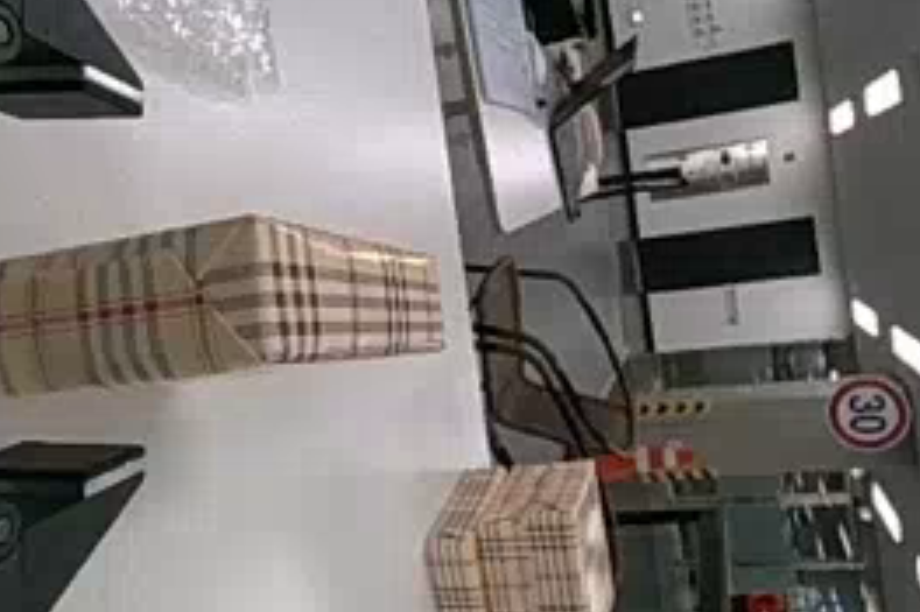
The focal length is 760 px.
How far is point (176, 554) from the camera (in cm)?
26.5
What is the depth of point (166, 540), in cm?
26.1
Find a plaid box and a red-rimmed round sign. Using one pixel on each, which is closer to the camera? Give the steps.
Plaid box: at (239, 292), depth: about 14.6 cm
Red-rimmed round sign: at (869, 403), depth: about 435.7 cm
Comparison: 14.6 < 435.7
Answer: plaid box
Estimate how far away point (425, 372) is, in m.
0.510
